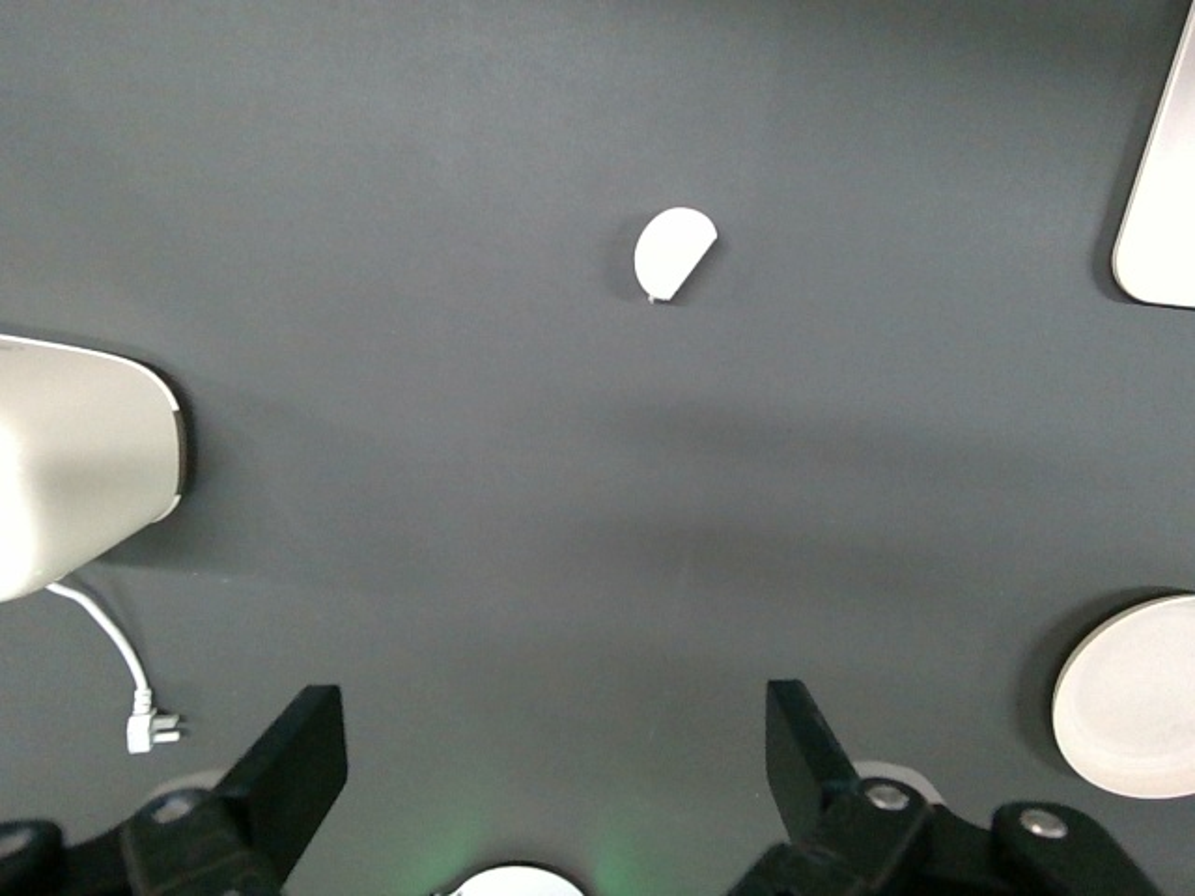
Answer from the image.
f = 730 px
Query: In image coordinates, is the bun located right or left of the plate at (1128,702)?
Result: left
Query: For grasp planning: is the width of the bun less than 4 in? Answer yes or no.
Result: Yes.
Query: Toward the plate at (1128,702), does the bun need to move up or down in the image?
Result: down
